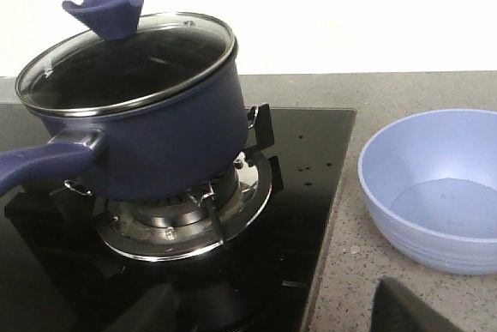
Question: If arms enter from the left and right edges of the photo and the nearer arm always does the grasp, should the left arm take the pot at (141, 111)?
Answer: Yes.

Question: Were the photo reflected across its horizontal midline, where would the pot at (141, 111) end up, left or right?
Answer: Left.

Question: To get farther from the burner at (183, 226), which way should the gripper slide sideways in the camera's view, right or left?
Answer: Right.

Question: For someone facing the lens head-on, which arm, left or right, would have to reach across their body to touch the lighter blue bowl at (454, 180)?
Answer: Right.

